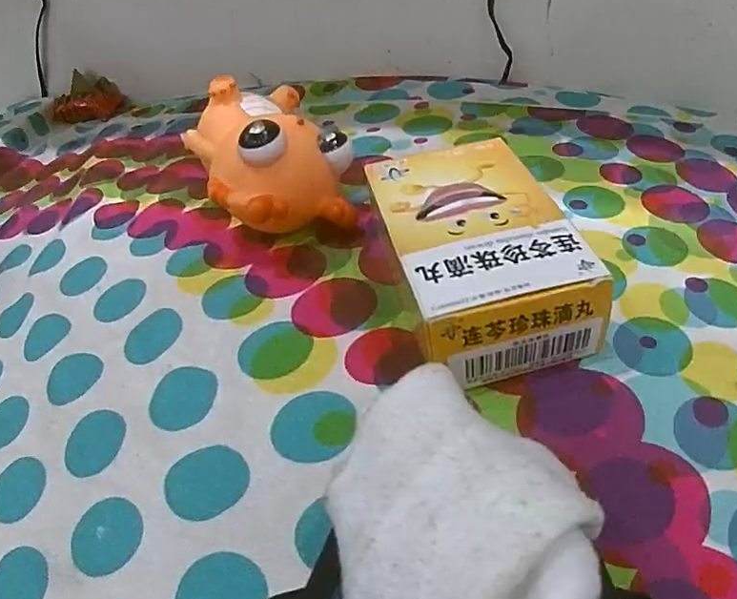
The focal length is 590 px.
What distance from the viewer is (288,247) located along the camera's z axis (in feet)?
0.739

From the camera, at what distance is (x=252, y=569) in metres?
0.128

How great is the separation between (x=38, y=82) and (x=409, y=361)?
1.510 feet

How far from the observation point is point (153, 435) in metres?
0.166

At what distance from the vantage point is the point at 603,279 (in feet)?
0.463

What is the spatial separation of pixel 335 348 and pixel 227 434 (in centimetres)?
4.2

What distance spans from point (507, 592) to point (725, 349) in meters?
0.121

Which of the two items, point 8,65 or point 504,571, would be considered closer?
point 504,571

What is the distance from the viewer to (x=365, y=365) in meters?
0.172

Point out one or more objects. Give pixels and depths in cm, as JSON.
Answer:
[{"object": "soft white cloth", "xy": [467, 548], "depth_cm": 8.1}]

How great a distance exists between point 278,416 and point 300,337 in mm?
31

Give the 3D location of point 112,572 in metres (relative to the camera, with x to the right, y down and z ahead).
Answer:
(-0.071, 0.068, 0.133)

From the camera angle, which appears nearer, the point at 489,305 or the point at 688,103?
the point at 489,305

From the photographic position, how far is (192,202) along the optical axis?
0.879 ft

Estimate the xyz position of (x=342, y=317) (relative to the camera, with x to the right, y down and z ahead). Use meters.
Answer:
(-0.008, 0.006, 0.190)

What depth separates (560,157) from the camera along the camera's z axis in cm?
24.8

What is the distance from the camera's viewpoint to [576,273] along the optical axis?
143 mm

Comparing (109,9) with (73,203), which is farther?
(109,9)
